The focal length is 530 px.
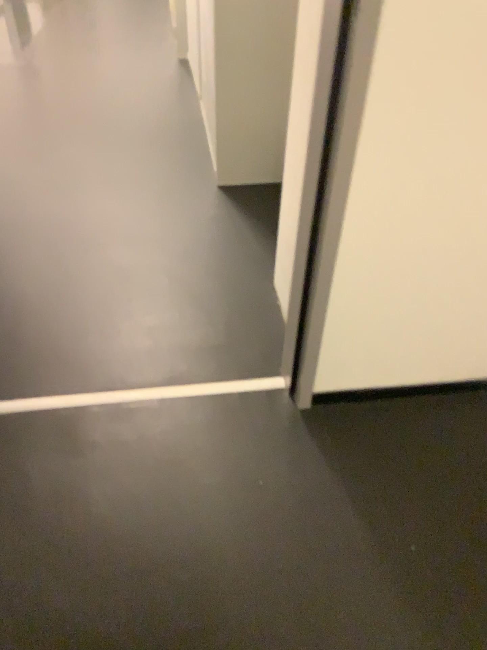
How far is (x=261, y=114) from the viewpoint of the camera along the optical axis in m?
2.26

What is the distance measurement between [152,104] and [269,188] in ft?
4.16

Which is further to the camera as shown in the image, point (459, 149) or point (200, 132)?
point (200, 132)

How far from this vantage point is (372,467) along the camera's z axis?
1.31 metres

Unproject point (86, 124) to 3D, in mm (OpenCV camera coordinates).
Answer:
(-876, -1085, 2979)

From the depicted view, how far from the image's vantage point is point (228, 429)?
139 centimetres

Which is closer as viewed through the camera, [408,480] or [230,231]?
[408,480]

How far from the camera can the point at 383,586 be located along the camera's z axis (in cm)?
110

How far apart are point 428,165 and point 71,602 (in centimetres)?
111

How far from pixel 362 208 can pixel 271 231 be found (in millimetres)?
1105

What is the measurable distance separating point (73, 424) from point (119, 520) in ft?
1.02

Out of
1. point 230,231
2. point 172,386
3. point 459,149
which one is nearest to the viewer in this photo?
point 459,149

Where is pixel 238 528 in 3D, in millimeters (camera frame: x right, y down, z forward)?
(-9, 467, 1183)

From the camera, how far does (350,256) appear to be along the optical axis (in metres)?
1.15

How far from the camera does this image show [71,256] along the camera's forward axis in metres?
1.98

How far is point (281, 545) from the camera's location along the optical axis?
115 centimetres

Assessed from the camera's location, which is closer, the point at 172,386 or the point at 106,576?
the point at 106,576

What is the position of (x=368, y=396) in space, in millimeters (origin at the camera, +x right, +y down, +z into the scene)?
(348, 217, 1476)

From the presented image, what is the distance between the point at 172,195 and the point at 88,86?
164cm

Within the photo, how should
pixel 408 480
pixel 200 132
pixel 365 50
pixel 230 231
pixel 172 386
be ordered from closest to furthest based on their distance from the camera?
pixel 365 50, pixel 408 480, pixel 172 386, pixel 230 231, pixel 200 132

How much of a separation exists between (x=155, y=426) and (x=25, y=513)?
1.18ft

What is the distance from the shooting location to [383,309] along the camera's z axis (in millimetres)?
1270

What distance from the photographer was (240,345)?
1.63 metres
